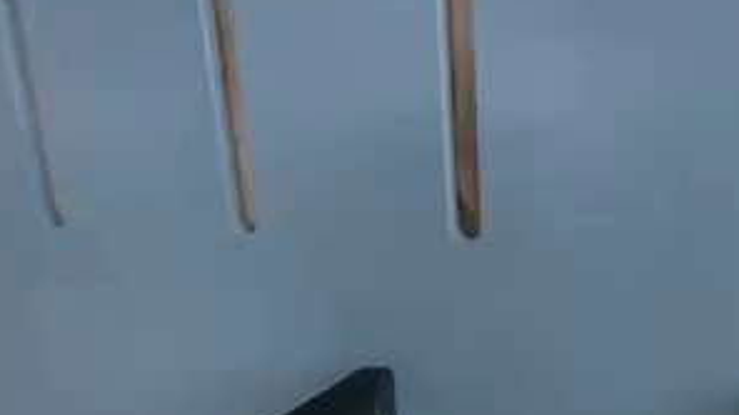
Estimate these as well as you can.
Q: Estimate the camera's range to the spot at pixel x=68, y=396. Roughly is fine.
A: 5 inches
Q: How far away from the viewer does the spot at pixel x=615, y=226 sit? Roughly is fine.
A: 4 inches
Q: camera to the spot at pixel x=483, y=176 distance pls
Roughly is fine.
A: 4 inches
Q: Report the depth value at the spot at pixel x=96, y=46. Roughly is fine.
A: 4 inches
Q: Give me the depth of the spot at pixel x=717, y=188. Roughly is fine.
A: 4 inches
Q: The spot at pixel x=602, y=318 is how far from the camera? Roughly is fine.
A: 4 inches
